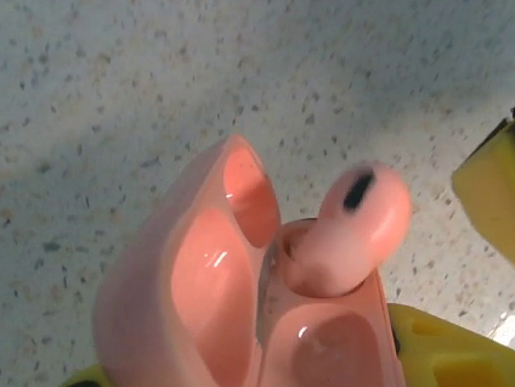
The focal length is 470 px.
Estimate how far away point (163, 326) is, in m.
0.05
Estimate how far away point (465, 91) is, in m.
0.20
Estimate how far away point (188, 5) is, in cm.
18.5
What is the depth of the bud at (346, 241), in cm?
7.5
